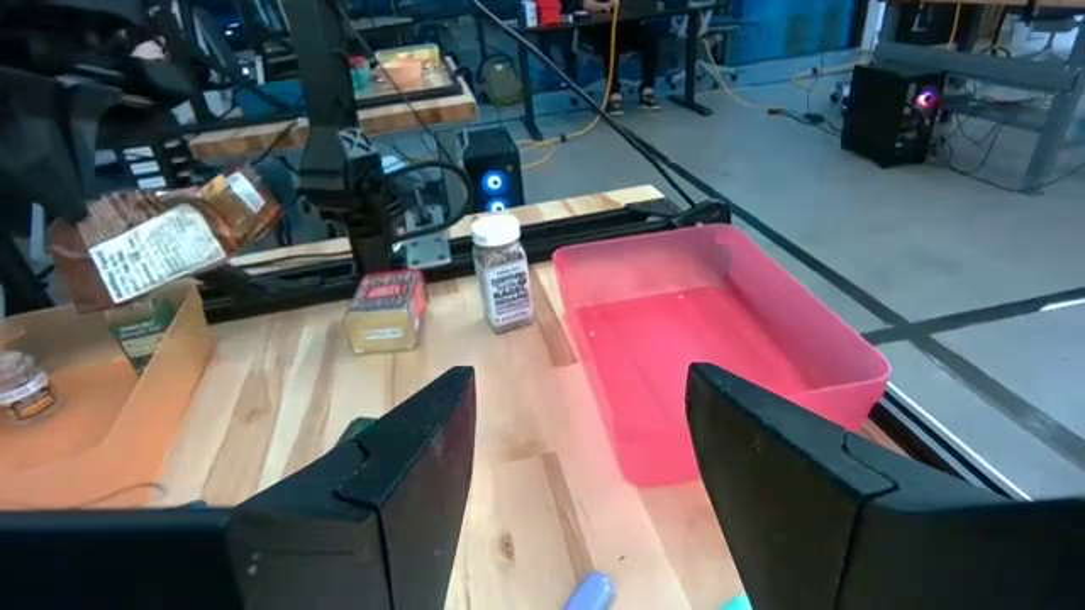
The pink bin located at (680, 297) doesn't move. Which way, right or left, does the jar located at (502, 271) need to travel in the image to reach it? Right
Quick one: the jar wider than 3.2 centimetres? Yes
